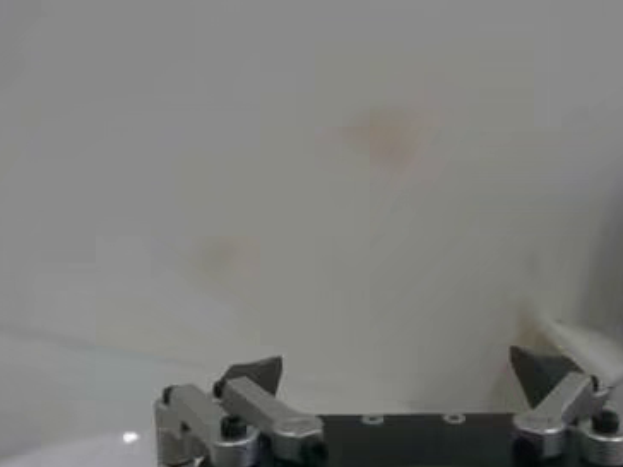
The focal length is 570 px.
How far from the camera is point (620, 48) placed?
2.026ft

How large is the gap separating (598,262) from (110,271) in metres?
0.584

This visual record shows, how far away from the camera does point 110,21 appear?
64.1 centimetres

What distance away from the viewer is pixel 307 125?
64.1cm

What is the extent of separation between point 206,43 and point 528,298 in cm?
48.2

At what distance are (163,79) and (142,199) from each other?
13.5 centimetres

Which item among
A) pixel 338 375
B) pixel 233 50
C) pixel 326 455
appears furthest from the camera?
pixel 338 375

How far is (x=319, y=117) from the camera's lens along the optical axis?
639mm

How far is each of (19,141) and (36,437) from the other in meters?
0.328

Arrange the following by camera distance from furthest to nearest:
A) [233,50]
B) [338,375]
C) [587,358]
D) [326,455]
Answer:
[338,375] → [233,50] → [587,358] → [326,455]

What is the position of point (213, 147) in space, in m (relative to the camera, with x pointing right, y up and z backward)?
(-0.108, 0.096, -0.648)

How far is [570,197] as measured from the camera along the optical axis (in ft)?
2.136

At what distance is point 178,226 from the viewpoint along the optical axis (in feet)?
2.172

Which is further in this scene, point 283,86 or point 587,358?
point 283,86

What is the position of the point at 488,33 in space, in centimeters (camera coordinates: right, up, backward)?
(20.1, 22.7, -61.9)

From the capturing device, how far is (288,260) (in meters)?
0.666

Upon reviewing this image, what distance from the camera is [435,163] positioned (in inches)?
25.42

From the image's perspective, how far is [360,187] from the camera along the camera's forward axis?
0.652 meters

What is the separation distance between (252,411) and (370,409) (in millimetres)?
537

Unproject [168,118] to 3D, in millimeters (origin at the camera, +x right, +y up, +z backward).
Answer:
(-157, 128, -648)

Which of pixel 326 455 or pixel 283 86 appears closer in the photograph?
pixel 326 455

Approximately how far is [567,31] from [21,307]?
69.9 centimetres
